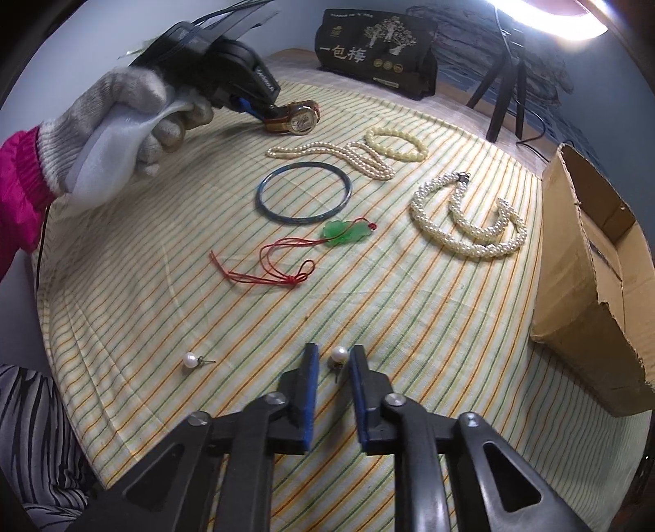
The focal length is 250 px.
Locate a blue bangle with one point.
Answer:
(303, 192)

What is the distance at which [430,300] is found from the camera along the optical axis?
0.139 m

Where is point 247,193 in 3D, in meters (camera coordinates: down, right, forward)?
(-0.071, -0.064, 0.180)

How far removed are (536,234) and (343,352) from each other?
7.85 inches

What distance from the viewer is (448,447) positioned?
57 millimetres

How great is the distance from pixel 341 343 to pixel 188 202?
0.546 ft

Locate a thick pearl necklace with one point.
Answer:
[463, 217]

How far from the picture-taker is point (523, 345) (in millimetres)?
123

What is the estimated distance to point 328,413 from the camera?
4.40 inches

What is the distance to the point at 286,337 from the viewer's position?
0.129 metres

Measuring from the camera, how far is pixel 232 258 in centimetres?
15.3

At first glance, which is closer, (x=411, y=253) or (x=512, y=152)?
(x=411, y=253)

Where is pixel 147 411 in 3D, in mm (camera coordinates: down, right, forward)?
(75, -108, 106)

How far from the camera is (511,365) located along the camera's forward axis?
118 millimetres

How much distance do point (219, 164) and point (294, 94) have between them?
0.598ft

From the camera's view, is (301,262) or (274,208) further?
(274,208)

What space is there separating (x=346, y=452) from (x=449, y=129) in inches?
13.05

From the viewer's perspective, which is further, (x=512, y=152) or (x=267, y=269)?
(x=512, y=152)

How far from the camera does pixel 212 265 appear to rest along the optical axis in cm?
15.1

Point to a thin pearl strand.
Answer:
[340,154]

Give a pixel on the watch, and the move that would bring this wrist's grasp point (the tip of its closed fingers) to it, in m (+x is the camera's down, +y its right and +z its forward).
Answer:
(301, 119), offset (-0.204, -0.030, 0.085)

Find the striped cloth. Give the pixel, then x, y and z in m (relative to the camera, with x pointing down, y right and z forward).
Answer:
(164, 287), at (0.001, -0.111, 0.144)

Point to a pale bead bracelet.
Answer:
(395,143)
